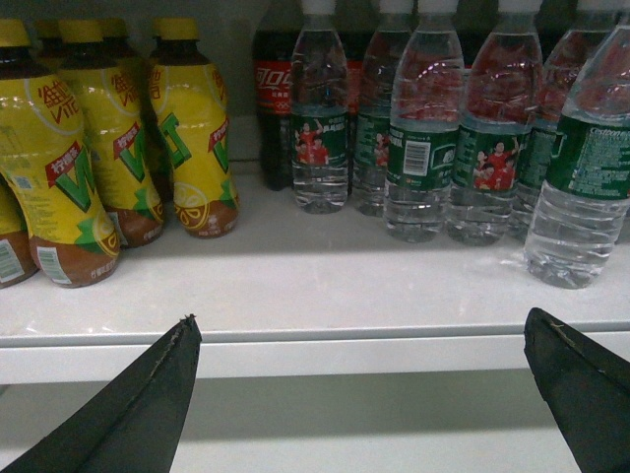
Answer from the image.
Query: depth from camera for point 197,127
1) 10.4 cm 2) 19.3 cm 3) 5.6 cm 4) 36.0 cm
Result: 4
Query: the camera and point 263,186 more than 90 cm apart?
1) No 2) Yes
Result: 1
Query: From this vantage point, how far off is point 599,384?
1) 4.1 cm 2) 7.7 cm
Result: 2
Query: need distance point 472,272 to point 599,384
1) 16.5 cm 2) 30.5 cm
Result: 2
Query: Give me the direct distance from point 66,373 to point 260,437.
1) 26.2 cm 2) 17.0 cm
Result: 1
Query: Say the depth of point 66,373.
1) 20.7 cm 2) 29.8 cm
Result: 2
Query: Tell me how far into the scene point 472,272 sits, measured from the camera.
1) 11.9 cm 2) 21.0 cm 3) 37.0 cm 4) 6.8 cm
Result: 3
